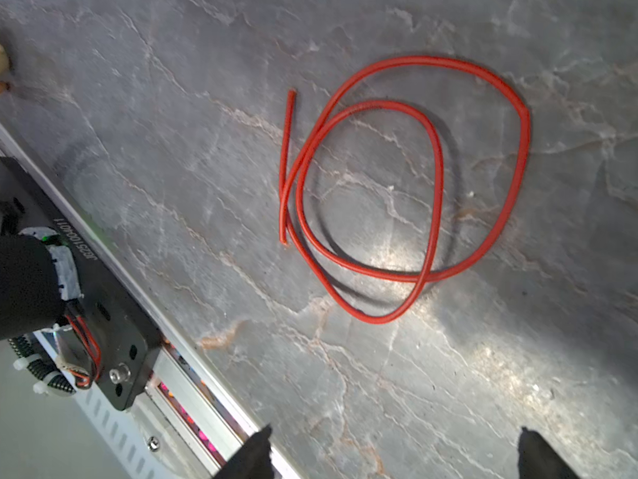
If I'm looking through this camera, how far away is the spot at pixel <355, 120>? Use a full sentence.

The estimated depth of the spot at pixel <355, 120> from the camera is 15.4 cm.

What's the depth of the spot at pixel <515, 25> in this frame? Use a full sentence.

The distance from the camera to the spot at pixel <515, 25> is 11.3 cm.

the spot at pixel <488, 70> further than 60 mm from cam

Yes

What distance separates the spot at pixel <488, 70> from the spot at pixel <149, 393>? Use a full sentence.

The vector from the spot at pixel <488, 70> to the spot at pixel <149, 393> has a length of 27.9 cm.

